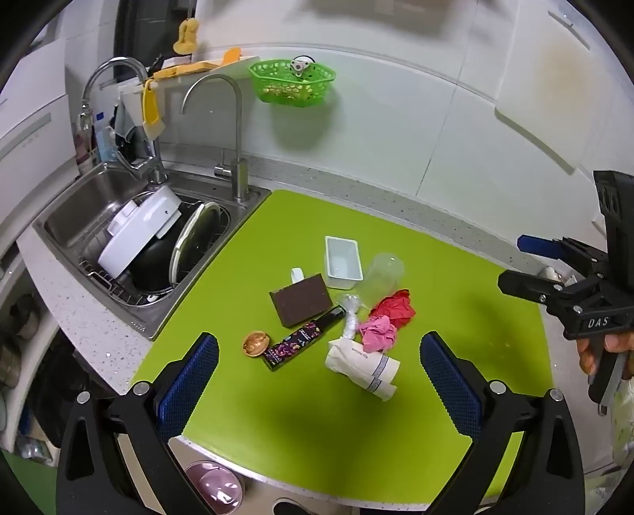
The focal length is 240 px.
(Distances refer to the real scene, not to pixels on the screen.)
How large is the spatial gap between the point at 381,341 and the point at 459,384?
232mm

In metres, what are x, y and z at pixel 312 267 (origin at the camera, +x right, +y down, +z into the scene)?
(-0.012, -0.001, 0.395)

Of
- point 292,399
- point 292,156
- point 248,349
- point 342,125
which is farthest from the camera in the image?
point 292,156

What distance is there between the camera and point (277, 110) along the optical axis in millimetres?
441

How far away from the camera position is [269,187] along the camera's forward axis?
1.777ft

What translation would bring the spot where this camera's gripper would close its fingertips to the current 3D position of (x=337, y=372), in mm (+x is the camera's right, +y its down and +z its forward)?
(22, 97, 154)

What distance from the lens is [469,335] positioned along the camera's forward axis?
0.345 meters

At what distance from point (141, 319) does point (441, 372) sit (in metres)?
0.371

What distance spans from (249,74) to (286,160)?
0.228 meters

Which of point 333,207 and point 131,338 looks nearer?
point 131,338

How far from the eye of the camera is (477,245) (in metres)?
0.496

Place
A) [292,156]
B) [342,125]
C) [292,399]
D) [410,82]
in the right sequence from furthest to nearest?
[292,156] → [342,125] → [410,82] → [292,399]

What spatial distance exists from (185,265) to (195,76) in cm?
32.0

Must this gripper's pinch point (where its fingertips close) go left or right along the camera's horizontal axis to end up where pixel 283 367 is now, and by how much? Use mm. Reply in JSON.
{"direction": "left", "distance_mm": 44}

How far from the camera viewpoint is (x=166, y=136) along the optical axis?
1.811 feet

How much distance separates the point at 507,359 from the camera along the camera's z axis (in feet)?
1.043

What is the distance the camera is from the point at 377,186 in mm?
495

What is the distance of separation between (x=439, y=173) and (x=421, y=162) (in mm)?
45

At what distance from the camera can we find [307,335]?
0.291 m

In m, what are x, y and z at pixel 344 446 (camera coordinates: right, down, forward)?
(0.029, 0.204, 0.223)

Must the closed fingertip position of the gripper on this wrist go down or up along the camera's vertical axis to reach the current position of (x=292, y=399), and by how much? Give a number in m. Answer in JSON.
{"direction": "down", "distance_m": 0.120}

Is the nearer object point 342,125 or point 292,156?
point 342,125

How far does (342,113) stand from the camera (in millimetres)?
412

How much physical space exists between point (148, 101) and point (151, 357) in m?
0.454

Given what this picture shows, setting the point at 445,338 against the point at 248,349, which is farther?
the point at 445,338

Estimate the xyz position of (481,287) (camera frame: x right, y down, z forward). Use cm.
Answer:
(33.7, 4.1, 42.6)

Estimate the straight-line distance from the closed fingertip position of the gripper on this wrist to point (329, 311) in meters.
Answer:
0.197
